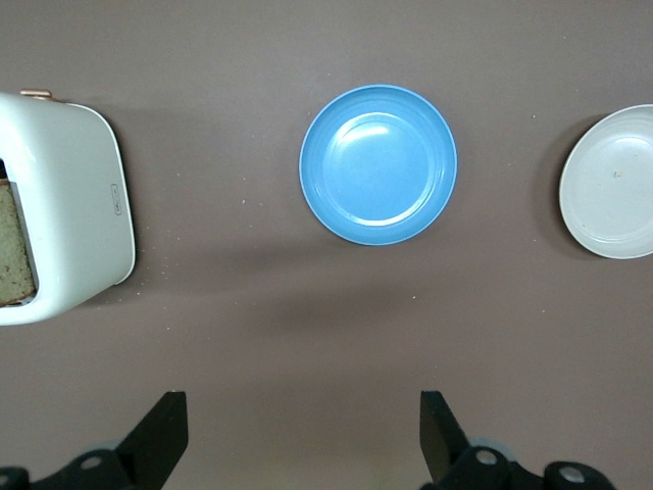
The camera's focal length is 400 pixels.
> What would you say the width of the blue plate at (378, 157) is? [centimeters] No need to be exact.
20 cm
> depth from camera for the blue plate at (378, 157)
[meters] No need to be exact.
0.51 m
